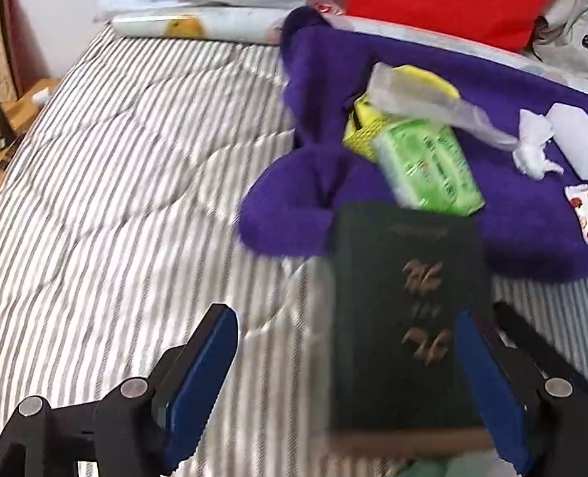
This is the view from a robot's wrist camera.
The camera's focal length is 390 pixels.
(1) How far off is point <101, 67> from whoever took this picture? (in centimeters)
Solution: about 32.0 cm
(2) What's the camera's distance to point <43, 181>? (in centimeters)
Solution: about 25.5 cm
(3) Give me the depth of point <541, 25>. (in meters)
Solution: about 0.359 m
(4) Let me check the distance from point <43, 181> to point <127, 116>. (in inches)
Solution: about 3.5 in
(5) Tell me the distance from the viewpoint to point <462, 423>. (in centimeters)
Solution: about 13.4 cm
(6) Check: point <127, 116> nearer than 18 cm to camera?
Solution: no
